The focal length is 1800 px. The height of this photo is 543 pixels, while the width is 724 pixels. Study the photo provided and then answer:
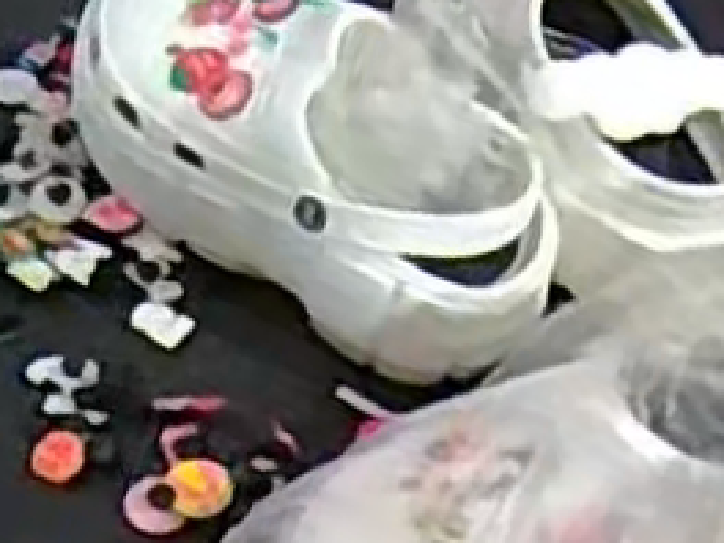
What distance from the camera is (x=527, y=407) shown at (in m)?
0.635

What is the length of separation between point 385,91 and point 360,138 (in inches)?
1.31

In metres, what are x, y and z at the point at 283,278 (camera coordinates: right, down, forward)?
(-0.033, 0.003, 0.765)

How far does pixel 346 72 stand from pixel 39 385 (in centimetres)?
18.3

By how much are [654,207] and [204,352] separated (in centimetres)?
20.4

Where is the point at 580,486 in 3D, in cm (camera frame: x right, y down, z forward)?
(7.2, 7.1, 59.2)

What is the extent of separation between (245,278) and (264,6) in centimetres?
12.0

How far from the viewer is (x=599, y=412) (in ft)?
2.003

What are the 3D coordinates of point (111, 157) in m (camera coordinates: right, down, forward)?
(-0.112, -0.051, 0.804)

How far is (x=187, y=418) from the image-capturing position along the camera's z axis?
743 mm

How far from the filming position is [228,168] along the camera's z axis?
757mm

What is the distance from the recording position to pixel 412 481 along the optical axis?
638 millimetres

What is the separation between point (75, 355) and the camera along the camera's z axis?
2.490 feet

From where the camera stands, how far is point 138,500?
717 millimetres

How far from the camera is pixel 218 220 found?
0.779 m

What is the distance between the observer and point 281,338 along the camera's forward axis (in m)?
0.783

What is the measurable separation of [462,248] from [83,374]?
16.7 centimetres
